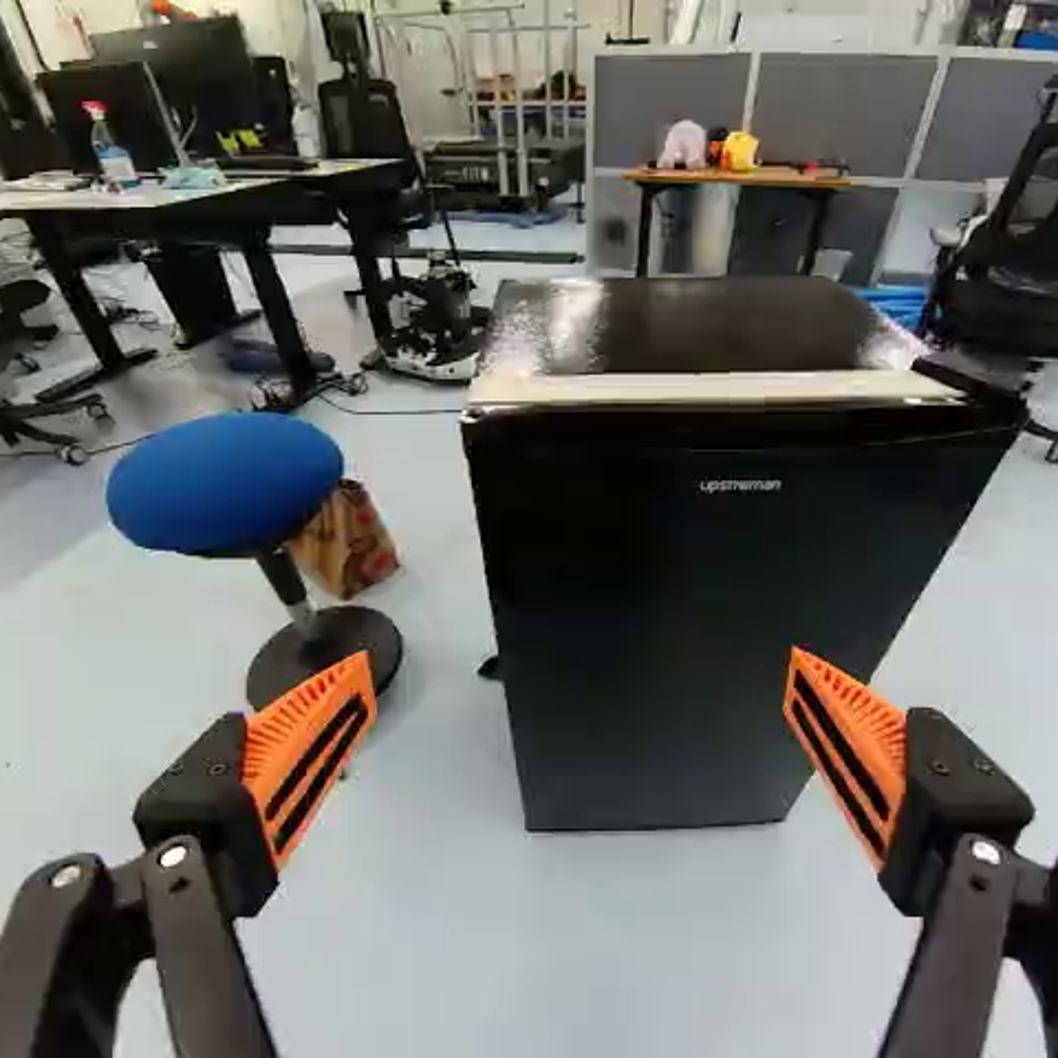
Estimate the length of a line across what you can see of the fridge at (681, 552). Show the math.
Actual size: about 44.5 cm
Endpoints: (484, 558), (952, 546)
Size in pixels = sqrt((952 - 484)^2 + (558 - 546)^2) = 468 px
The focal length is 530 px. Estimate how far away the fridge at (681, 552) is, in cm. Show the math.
Distance = focal length * actual size / size in pixels = 530 * 44.5 / 468 = 50.4 cm
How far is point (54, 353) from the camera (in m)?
2.639
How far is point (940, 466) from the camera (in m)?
0.442
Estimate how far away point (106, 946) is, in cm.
10.5
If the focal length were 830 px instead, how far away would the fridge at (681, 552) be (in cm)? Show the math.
Distance = focal length * actual size / size in pixels = 830 * 44.5 / 468 = 78.9 cm
